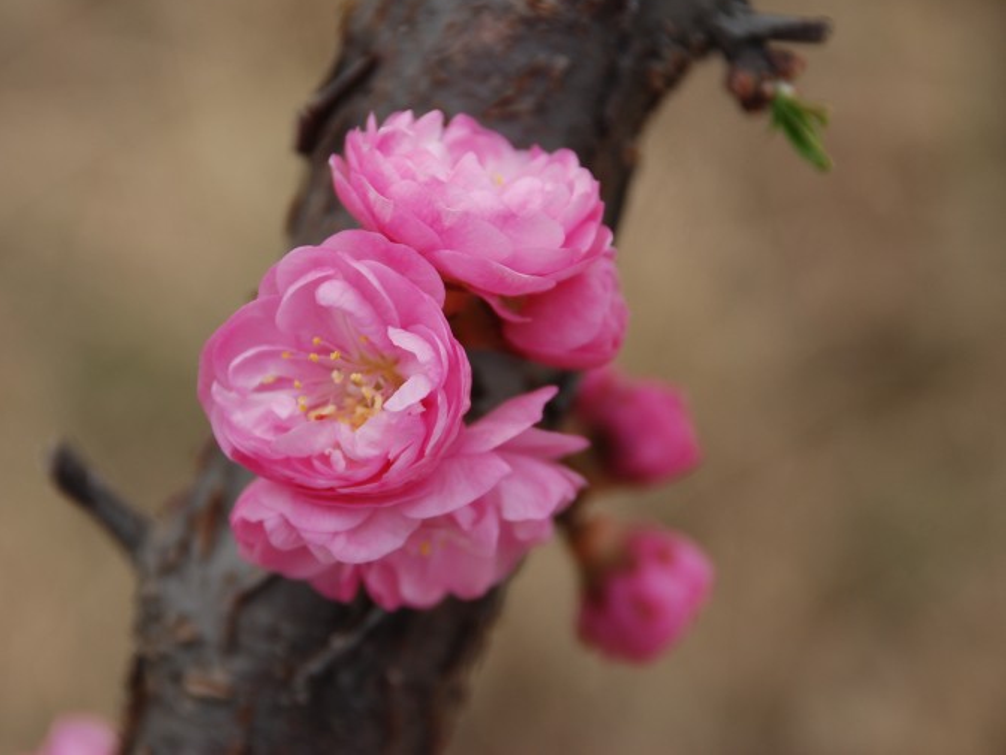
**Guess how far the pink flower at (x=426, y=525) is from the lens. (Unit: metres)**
0.147 metres

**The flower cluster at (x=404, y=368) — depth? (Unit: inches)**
6.0 inches

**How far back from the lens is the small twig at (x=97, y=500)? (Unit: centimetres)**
19.8 centimetres

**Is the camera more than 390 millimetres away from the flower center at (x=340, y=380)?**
no

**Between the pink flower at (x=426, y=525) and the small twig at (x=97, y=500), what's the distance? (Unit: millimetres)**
63 millimetres

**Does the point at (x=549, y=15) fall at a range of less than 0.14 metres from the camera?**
no

